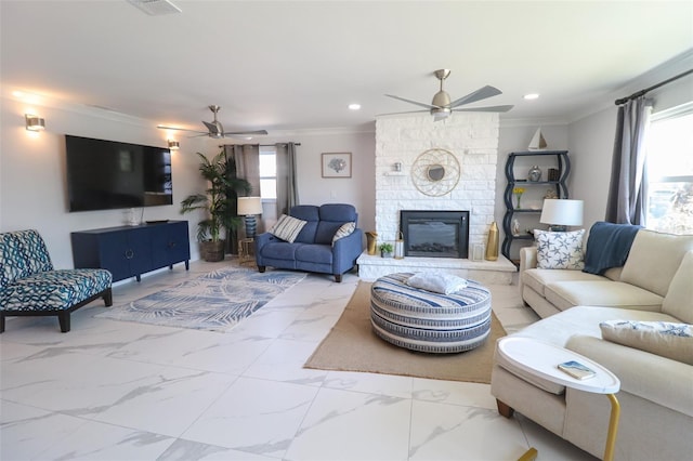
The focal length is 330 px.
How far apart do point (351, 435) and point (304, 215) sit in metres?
3.96

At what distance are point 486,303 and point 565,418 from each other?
3.58ft

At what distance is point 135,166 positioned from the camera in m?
4.52

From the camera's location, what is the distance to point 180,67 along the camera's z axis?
8.98ft

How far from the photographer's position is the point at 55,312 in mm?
2908

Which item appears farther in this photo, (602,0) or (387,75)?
(387,75)

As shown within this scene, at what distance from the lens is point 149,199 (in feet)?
15.7

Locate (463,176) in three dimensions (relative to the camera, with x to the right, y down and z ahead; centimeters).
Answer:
(164, -75, 455)

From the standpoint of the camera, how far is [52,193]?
3760 mm

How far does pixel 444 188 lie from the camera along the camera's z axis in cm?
462

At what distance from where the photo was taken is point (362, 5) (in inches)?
72.1

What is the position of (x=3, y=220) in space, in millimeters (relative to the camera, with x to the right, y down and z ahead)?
(-3503, -105, 3330)

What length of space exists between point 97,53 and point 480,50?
288 centimetres

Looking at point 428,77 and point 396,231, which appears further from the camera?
point 396,231

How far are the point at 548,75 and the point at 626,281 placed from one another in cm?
194

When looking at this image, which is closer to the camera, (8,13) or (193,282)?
(8,13)

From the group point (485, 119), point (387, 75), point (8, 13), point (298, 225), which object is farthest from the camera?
point (298, 225)

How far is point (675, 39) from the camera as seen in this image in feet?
7.57

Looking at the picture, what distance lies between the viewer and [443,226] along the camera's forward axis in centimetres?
470

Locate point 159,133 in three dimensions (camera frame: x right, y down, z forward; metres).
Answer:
(-2.94, -1.53, 5.13)

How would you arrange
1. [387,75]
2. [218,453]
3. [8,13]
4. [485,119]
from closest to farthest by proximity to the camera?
[218,453] → [8,13] → [387,75] → [485,119]

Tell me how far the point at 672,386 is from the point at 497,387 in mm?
767

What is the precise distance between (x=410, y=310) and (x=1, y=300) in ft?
11.7
